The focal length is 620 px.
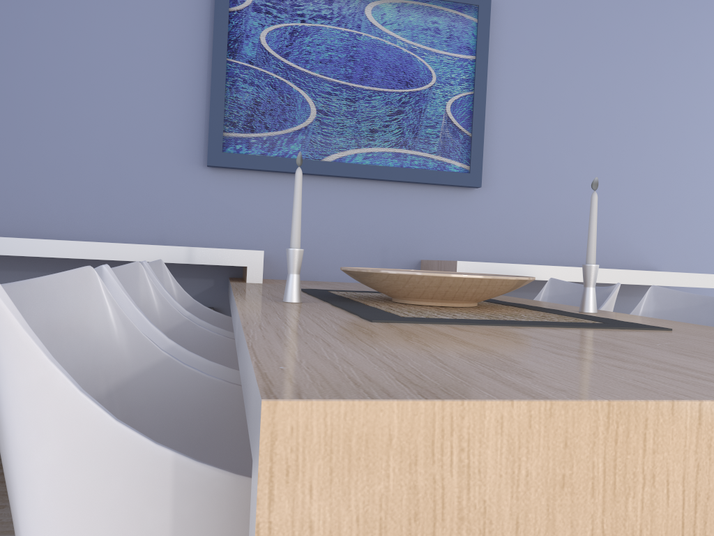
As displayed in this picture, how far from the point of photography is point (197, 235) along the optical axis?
270 centimetres

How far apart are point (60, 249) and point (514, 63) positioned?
2.19 metres

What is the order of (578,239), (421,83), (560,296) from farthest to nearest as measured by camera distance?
(578,239), (421,83), (560,296)

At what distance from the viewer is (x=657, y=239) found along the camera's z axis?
319cm

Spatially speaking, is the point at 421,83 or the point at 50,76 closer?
the point at 50,76

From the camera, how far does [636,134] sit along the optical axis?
3.15 metres

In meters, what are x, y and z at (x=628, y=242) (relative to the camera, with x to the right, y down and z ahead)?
(1.38, -0.13, 3.15)

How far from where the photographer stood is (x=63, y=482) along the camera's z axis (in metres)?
0.57

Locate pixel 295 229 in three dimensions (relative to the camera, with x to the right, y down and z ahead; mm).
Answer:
(-141, -88, 1412)

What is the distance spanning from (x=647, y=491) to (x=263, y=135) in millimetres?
2384

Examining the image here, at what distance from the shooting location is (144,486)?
22.9 inches

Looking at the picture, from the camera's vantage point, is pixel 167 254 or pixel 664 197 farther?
pixel 664 197

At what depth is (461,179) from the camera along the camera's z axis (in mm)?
2874

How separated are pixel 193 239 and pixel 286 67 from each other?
0.85 metres

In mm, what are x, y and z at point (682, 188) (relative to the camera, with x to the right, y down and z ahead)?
(1693, -411, 3212)

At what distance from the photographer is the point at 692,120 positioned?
3.21m

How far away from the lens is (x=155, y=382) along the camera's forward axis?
1004mm

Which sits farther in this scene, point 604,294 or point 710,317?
point 604,294

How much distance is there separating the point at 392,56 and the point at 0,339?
98.5 inches

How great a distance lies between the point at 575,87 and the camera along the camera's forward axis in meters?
3.07

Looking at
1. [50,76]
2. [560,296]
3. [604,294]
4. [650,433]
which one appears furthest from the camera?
[50,76]

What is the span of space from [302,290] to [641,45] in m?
2.36

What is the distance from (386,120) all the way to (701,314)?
1570mm
